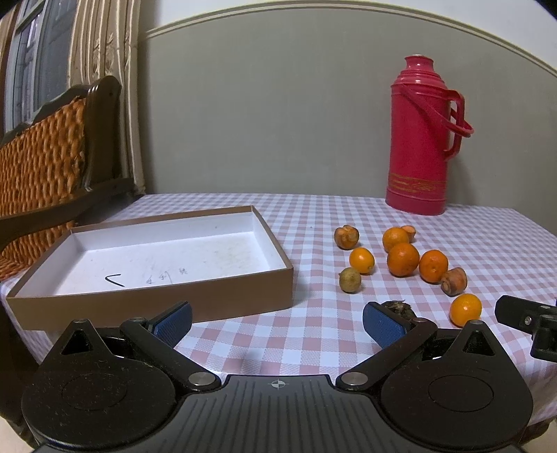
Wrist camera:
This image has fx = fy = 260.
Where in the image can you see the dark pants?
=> dark pants not found
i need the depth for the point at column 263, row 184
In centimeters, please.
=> 69.9
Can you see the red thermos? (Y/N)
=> Y
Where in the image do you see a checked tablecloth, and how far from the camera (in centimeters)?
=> column 313, row 335, 21.4 cm
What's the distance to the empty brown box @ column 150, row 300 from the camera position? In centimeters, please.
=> 20.5
